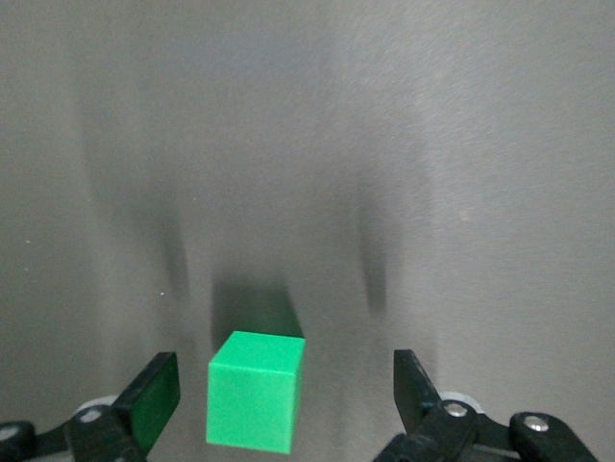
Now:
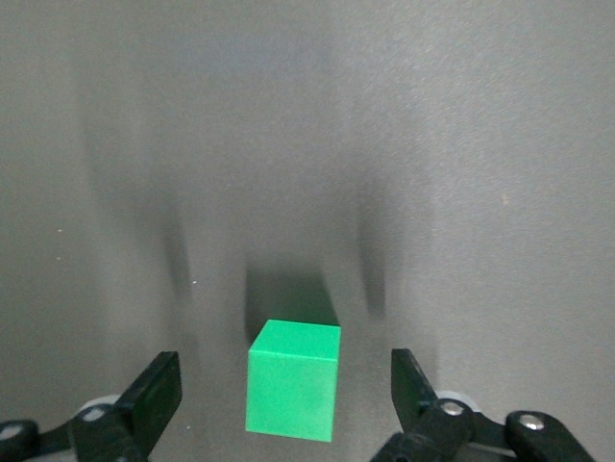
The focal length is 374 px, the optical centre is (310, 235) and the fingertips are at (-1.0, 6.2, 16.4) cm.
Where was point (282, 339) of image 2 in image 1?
[244, 352]
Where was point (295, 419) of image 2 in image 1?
[255, 431]
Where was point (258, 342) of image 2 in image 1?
[220, 354]
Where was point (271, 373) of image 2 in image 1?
[231, 386]
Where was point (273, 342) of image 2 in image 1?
[234, 355]
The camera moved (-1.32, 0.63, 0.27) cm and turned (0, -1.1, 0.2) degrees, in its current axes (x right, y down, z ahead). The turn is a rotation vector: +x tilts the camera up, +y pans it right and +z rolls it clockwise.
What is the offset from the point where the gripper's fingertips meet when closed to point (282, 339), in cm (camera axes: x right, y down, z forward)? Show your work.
In image 1: (244, 352)
Lens distortion: small
Corrected for the turn = (244, 352) rotated by (0, 1.1, -0.2) degrees = (252, 352)
Disparity in x = 252 - 282 = -30 px
Pixels from centre = 252 - 310 = -58 px
Depth = (focal length * move right - pixels from centre * move ahead) / disparity = (374 * (-1.32) - (-58) * 0.27) / (-30) = (-493.68 - (-15.66)) / (-30) = -478.02 / (-30) = 15.9 cm
Right of the camera = (x - centre x) * depth / focal length = (282 - 310) * 15.9 / 374 = -1.2 cm
Down from the camera = (y - centre y) * depth / focal length = (339 - 235) * 15.9 / 374 = 4.4 cm
Offset = (right, down, depth) - fingertips = (-1.2, 4.4, 15.9) - (-1.0, 6.2, 16.4) = (-0.2, -1.8, -0.5) cm
Would closing now pinch that exact spot? no
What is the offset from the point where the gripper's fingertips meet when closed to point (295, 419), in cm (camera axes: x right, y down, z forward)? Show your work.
In image 1: (255, 431)
Lens distortion: small
Corrected for the turn = (255, 431) rotated by (0, 1.1, -0.2) degrees = (263, 431)
Disparity in x = 263 - 295 = -32 px
Pixels from centre = 263 - 310 = -47 px
Depth = (focal length * move right - pixels from centre * move ahead) / disparity = (374 * (-1.32) - (-47) * 0.27) / (-32) = (-493.68 - (-12.69)) / (-32) = -480.99 / (-32) = 15.0 cm
Right of the camera = (x - centre x) * depth / focal length = (295 - 310) * 15.0 / 374 = -0.6 cm
Down from the camera = (y - centre y) * depth / focal length = (419 - 235) * 15.0 / 374 = 7.4 cm
Offset = (right, down, depth) - fingertips = (-0.6, 7.4, 15.0) - (-1.0, 6.2, 16.4) = (0.4, 1.2, -1.4) cm
Would closing now pinch that exact spot? maybe
